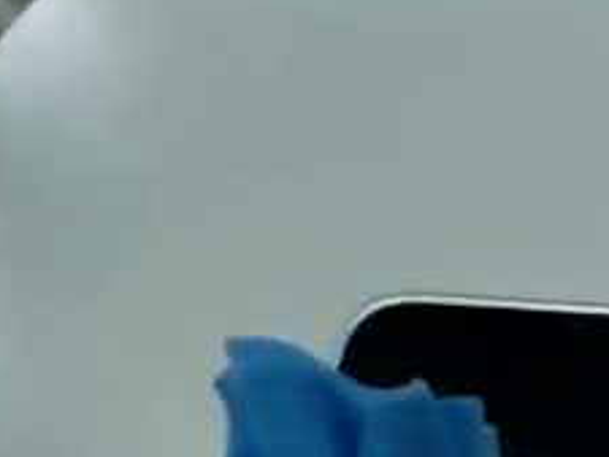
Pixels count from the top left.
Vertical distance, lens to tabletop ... 14.0 centimeters
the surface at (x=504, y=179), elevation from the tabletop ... 0.0 centimeters
